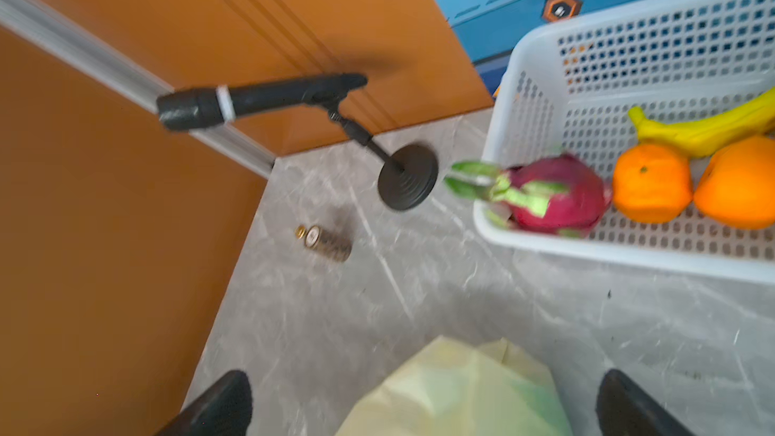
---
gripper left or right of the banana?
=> left
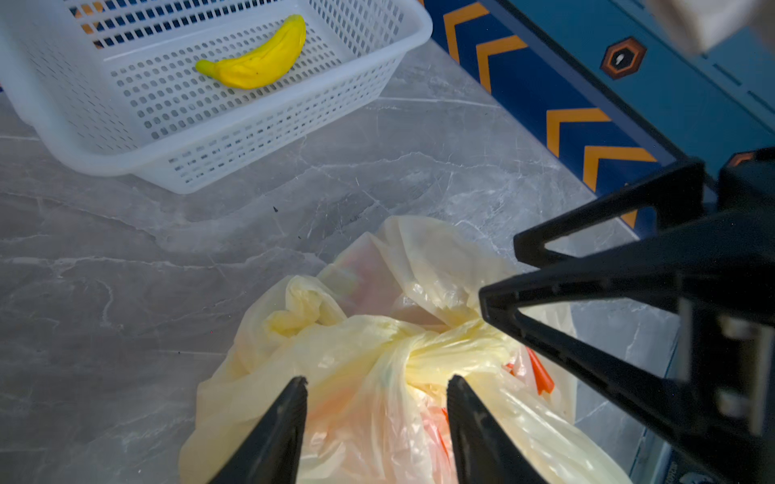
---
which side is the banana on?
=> left
